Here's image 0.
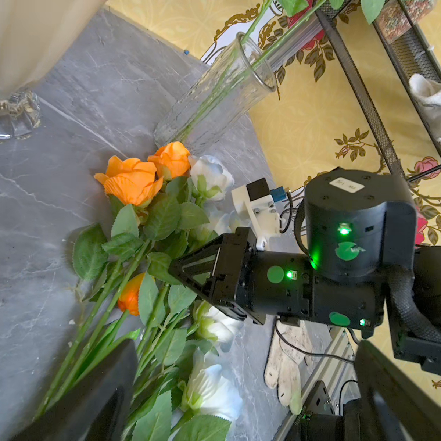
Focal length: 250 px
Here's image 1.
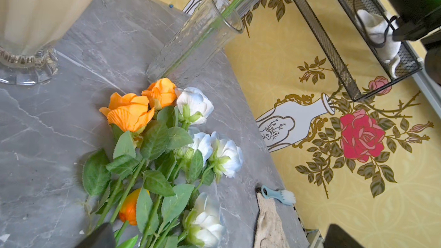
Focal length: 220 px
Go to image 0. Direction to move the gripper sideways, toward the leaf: left.
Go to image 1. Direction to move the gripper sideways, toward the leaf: left.
